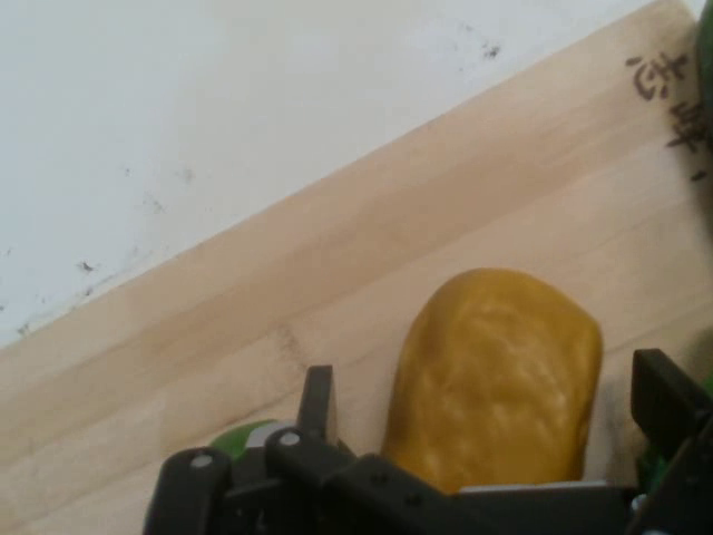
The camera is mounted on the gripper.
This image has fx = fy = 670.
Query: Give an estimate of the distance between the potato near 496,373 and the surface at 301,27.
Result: ~172 mm.
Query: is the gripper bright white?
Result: no, it's black
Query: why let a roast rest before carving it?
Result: Resting helps the meat hold on to its juices when it's cut.
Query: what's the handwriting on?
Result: the wooden board
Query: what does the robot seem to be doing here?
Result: lining up to grasp the lumpy item
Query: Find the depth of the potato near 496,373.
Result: ~190 mm.
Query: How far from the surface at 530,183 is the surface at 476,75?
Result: ~51 mm.
